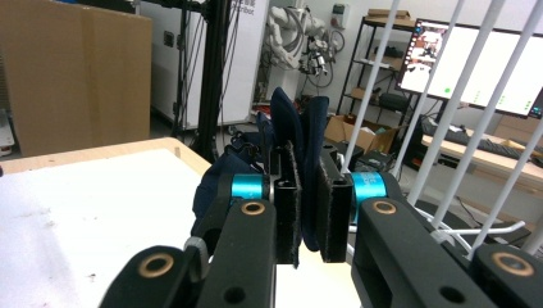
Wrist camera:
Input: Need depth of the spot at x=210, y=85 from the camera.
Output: That's 141.8 centimetres.
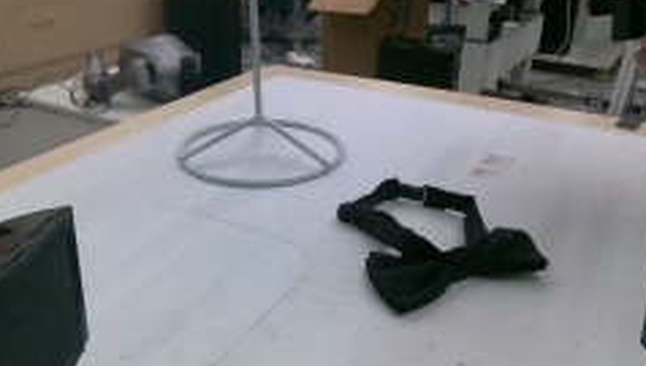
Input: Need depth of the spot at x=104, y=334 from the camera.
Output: That's 28.0 centimetres.
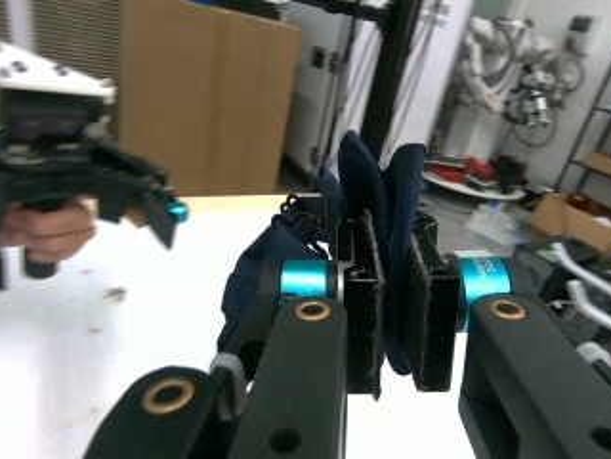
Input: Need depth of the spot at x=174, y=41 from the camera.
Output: That's 173.7 centimetres.
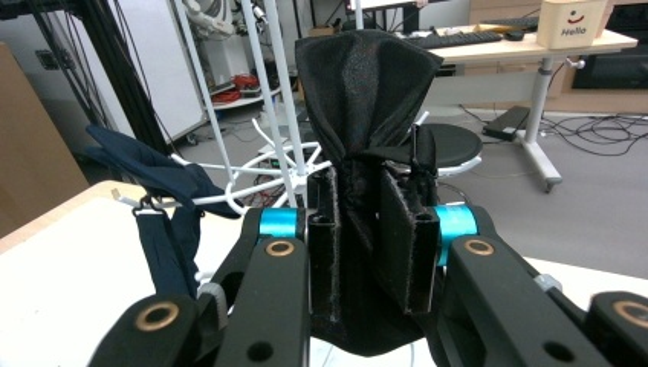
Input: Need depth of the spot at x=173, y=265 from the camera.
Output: That's 18.2 centimetres.
